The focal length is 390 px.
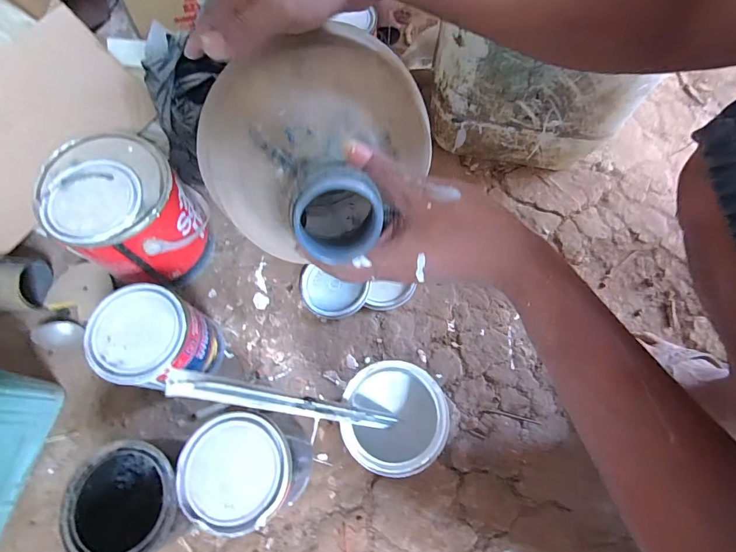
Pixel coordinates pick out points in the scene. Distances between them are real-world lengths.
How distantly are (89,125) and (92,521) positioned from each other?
522 mm

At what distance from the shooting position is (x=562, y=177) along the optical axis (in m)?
0.65

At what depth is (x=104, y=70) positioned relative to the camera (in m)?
0.58

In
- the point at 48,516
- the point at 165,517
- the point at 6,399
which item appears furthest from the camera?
the point at 48,516

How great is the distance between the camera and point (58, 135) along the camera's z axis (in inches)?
21.92

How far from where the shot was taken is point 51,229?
427 millimetres

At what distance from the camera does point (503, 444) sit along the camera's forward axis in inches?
19.90

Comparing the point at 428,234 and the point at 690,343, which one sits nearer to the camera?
the point at 428,234

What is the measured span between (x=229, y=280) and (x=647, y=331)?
61.1cm

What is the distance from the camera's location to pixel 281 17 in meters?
0.26

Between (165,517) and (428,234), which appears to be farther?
(165,517)

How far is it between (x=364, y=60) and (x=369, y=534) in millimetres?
508

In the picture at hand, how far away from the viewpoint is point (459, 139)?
61.3 centimetres

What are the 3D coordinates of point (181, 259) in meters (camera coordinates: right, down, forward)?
(-0.261, -0.023, 0.551)

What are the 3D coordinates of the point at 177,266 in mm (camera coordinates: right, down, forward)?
(-265, -13, 548)

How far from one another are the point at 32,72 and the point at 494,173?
683 mm

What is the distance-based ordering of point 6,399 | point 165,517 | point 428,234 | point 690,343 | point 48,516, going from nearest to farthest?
point 428,234 < point 165,517 < point 6,399 < point 48,516 < point 690,343

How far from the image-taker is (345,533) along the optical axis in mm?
471

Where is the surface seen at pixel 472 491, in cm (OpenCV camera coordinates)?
(12.8, 26.4, 48.3)

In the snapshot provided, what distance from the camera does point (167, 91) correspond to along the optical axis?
23.53 inches

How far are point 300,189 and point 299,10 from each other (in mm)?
125

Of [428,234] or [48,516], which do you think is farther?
[48,516]

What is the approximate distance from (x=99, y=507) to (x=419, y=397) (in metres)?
0.36
